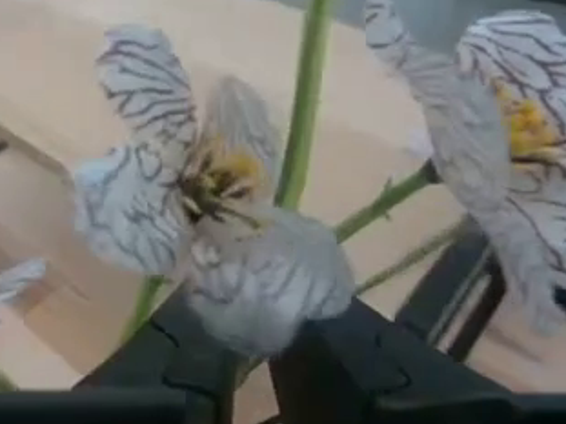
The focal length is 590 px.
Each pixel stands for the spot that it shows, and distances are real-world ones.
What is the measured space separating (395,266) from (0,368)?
259 millimetres

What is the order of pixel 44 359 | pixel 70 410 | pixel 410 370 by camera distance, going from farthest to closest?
pixel 44 359 → pixel 410 370 → pixel 70 410

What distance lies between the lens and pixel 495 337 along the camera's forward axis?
1.291ft

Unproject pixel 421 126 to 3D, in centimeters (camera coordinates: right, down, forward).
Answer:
(6.6, -4.2, 30.0)

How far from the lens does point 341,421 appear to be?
70 millimetres

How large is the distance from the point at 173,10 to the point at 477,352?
0.948ft

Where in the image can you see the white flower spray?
(217, 212)

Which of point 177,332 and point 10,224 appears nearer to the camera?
point 177,332

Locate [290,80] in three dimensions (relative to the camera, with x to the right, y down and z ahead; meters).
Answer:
(0.003, -0.072, 0.324)

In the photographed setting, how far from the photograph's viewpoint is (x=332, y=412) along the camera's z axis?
7.3 cm

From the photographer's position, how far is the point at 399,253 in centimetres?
23.7

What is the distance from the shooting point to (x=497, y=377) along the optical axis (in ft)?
1.224

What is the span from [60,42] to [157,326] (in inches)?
12.76

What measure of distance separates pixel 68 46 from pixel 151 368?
0.330 m

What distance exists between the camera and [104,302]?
1.284ft

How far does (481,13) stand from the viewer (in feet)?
8.313

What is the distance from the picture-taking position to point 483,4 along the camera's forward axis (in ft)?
8.477

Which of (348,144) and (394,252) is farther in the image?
(348,144)
